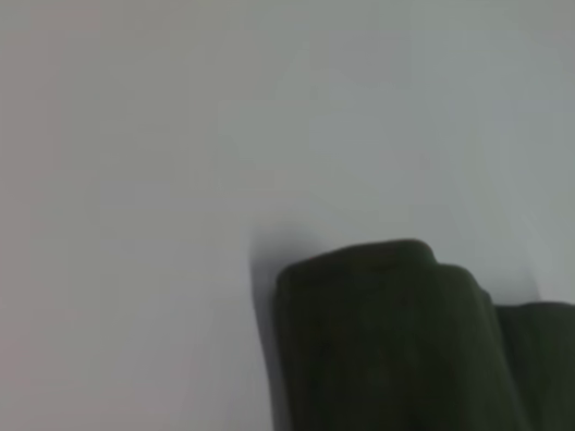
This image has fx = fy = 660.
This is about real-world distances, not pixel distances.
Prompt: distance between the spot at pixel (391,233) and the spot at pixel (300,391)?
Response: roughly 10 cm

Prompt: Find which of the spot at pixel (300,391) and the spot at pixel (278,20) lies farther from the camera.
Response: Probably the spot at pixel (278,20).

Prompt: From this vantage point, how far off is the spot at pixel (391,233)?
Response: Approximately 29 cm.

